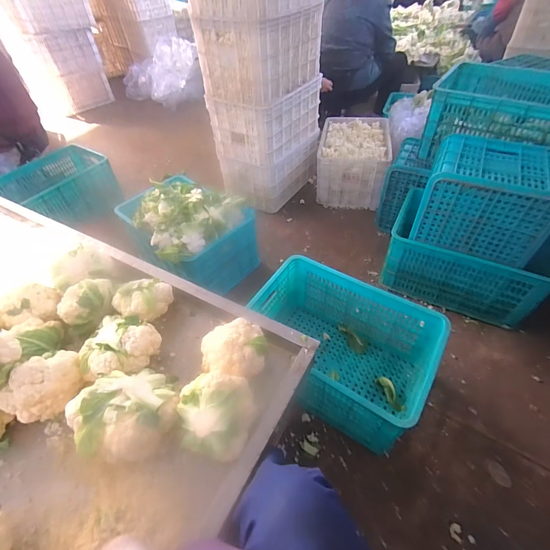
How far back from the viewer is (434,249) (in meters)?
1.08

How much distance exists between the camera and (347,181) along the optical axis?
155.5cm

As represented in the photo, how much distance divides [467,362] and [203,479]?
921mm

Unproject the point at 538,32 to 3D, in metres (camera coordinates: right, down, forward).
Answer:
(1.228, -1.127, 1.465)

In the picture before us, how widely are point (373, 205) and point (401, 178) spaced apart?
33.0 cm

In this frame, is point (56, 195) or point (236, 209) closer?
point (236, 209)

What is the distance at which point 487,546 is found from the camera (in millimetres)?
784

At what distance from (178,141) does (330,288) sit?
183.5cm

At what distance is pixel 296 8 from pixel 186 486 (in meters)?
1.55

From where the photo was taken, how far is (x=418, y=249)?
43.66 inches

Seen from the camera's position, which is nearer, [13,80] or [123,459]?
[123,459]

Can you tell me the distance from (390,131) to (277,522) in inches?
67.94

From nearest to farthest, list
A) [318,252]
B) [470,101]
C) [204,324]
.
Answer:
1. [204,324]
2. [470,101]
3. [318,252]

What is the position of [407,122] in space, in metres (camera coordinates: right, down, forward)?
(0.659, -0.758, 1.567)

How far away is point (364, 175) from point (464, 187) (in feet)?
2.16

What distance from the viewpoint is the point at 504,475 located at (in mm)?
887

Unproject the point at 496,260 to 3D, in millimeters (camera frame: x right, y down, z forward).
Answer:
(704, -47, 998)

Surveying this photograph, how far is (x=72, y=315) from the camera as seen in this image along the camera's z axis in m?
0.77

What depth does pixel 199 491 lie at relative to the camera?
612 mm

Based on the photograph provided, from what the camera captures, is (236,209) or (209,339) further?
(236,209)

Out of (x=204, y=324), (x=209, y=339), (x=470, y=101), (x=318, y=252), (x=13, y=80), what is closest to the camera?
(x=209, y=339)

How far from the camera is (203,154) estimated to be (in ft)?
6.85

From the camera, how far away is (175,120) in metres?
2.59
